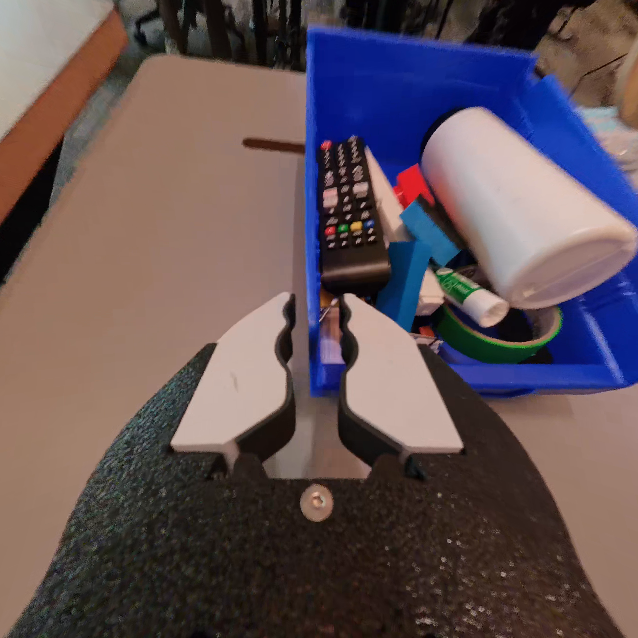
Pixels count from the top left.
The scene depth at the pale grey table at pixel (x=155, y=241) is 24.3 cm.
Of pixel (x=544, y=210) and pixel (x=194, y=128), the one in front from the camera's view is pixel (x=544, y=210).
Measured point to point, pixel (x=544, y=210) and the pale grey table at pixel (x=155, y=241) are 29.7 cm apart.
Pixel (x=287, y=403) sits 7.2 cm from the camera.
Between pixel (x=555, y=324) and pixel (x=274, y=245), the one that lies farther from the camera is pixel (x=274, y=245).
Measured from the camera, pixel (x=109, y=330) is 20.5 cm away.
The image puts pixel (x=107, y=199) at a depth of 25.7 cm.
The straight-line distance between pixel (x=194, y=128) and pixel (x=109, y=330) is 25.8 cm.
